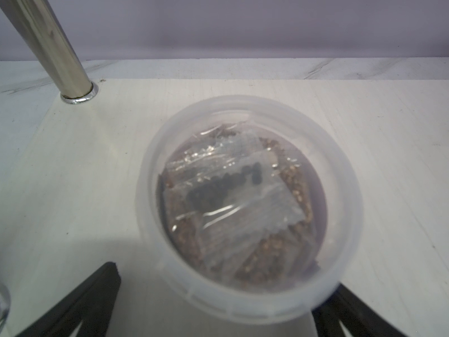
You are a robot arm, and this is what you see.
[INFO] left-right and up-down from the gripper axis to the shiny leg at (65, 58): left by 0.112 metres, up by 0.091 metres
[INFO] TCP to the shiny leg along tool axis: 0.100 metres
